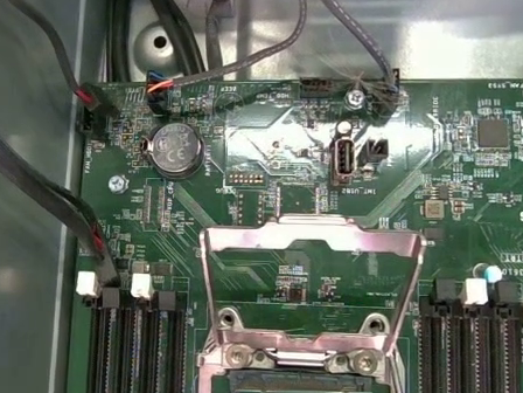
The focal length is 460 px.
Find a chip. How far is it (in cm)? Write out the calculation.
Position in the image: (490, 130)
Opposite edges: (478, 133), (507, 133)
Apparent span = 507 - 478 = 29 px
True span: about 1.1 cm
Distance from the camera = focal length * true span / apparent span = 460 * 1.1 / 29 = 17.4 cm
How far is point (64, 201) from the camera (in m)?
0.137
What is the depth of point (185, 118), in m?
0.190
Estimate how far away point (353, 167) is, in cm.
16.9
